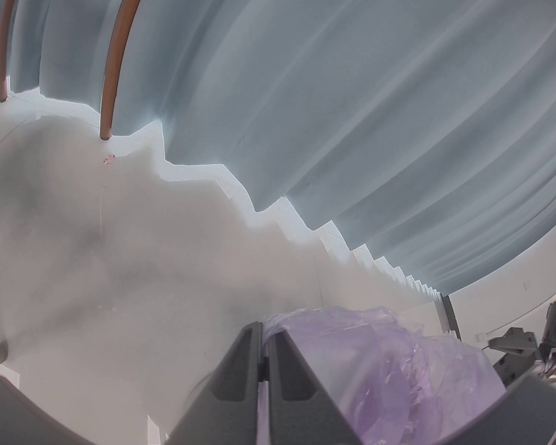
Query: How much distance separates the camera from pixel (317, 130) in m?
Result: 0.313
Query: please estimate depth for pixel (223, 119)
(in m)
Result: 0.325
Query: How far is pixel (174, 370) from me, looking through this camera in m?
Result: 0.196
